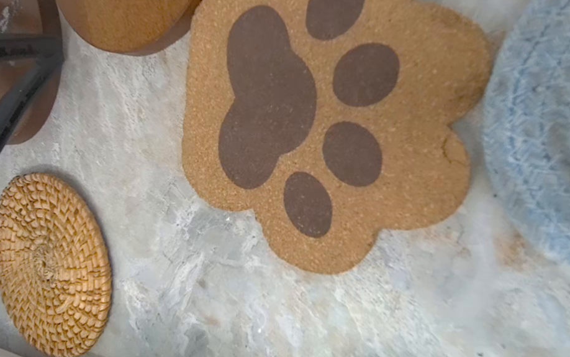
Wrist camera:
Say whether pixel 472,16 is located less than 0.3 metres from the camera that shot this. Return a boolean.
true
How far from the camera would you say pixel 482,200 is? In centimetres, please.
Estimated at 14.2 centimetres.
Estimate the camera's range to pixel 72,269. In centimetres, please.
Somewhere near 23.5 centimetres.
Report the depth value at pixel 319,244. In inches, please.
Maybe 6.5 inches.
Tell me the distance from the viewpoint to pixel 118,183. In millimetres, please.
I'd say 219 millimetres.
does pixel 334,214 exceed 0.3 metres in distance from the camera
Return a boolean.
false
